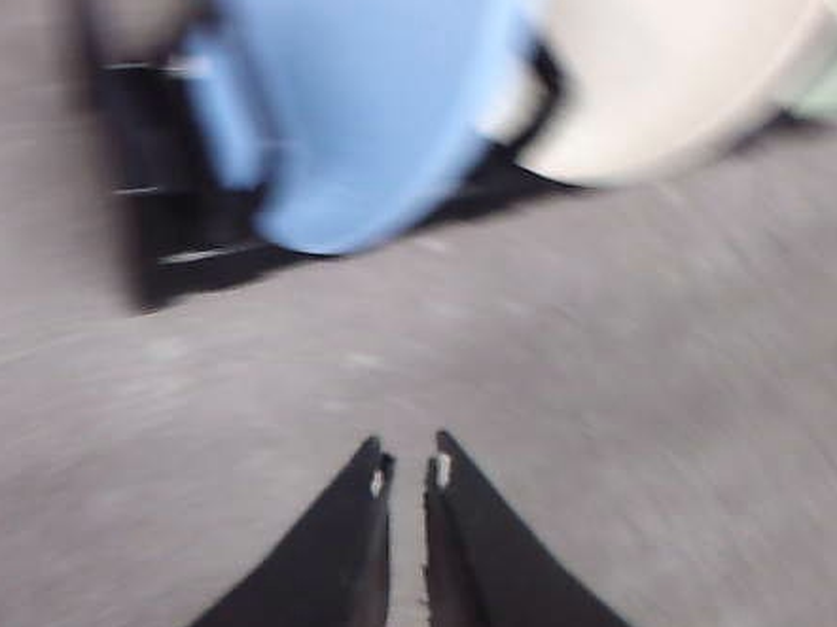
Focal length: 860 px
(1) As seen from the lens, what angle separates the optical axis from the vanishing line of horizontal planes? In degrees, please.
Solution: 59
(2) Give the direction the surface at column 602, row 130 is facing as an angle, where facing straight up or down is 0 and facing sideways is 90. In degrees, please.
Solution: 37
